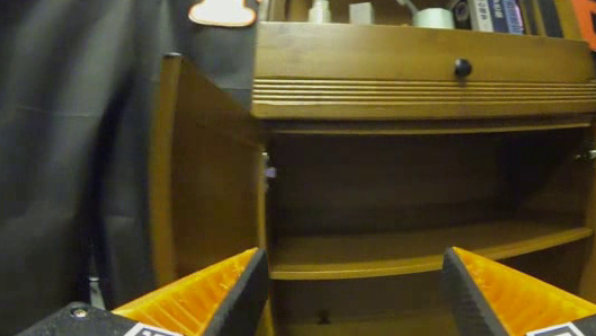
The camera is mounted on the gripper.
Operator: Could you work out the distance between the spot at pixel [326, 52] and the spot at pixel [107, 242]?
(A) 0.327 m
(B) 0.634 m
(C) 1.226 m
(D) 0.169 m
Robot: B
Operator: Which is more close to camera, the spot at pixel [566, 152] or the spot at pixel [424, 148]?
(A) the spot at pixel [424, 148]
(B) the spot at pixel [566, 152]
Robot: B
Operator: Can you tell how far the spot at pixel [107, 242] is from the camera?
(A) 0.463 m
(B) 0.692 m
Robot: B
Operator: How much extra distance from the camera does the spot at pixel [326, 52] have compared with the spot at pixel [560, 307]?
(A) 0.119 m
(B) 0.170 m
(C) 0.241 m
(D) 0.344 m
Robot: D
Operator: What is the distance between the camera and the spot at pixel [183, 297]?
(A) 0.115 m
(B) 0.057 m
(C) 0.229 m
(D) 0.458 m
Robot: A
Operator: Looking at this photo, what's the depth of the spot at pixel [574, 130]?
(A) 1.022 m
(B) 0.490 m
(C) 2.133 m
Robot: B
